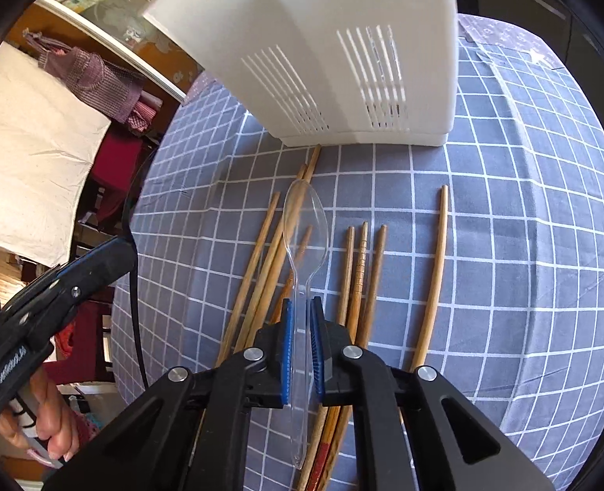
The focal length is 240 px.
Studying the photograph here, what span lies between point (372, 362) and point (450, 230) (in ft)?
0.313

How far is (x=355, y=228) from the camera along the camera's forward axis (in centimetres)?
14.8

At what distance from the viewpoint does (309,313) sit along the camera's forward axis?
107mm

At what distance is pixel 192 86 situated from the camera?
338 millimetres

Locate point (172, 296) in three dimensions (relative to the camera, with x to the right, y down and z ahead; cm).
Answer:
(-12.6, 4.9, 20.7)

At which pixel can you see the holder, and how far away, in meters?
(338,57), 0.090 meters

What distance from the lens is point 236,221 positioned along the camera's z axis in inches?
7.55

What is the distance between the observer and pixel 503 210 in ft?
0.357

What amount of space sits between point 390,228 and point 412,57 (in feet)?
0.321

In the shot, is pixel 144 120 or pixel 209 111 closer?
pixel 209 111

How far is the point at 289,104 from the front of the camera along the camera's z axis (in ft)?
0.446

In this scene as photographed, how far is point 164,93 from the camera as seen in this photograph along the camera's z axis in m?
0.859

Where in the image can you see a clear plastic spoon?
(304, 225)

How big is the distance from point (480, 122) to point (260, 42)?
0.156 metres

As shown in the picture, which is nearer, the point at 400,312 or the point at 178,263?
the point at 400,312

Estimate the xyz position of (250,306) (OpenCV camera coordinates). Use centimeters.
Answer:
(-3.5, 4.2, 16.1)

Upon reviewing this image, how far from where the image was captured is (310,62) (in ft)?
0.318

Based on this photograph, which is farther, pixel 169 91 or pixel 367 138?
pixel 169 91

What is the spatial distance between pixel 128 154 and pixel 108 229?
0.560m
